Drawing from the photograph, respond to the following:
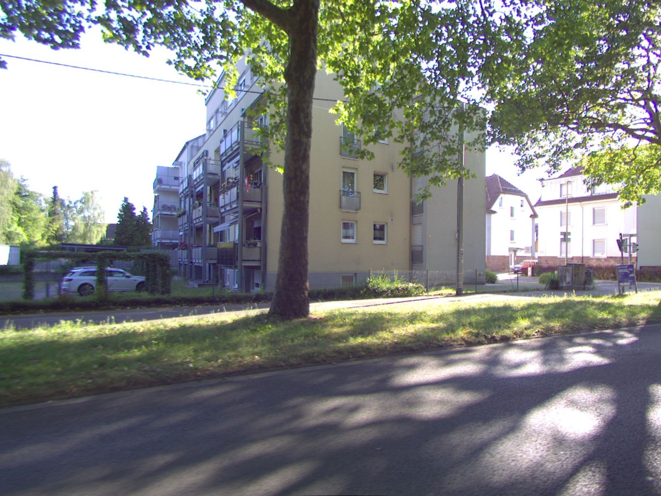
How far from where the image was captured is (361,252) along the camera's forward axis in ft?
72.7

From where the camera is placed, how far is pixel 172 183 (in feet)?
146

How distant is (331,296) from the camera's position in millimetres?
15398

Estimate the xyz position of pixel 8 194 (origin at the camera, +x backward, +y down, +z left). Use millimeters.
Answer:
(-63758, -7803, 48689)

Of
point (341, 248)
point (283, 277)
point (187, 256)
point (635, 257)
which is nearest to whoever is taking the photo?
point (283, 277)

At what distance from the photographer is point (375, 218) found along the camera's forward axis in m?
22.7

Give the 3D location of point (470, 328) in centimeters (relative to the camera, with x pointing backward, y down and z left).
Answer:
(-725, 140, -254)

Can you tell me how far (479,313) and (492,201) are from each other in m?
45.7

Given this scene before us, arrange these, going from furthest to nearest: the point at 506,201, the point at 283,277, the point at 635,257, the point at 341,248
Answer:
1. the point at 506,201
2. the point at 635,257
3. the point at 341,248
4. the point at 283,277

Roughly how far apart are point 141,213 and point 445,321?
5611 centimetres

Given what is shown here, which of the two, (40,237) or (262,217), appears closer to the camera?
(262,217)

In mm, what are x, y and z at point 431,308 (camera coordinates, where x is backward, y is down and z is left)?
(-10253, 1486, -2582)

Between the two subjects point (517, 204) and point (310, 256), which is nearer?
point (310, 256)

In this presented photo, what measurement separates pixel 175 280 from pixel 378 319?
81.4 ft

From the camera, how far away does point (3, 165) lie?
6236 cm

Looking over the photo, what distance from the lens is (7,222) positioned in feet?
217

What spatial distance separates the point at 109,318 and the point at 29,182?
261ft

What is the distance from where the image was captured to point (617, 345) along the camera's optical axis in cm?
675

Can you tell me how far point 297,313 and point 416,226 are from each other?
1650cm

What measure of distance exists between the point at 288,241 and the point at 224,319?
195 centimetres

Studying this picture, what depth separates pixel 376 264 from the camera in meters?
22.6

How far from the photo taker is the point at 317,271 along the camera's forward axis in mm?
20910

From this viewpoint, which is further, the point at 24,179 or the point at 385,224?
the point at 24,179
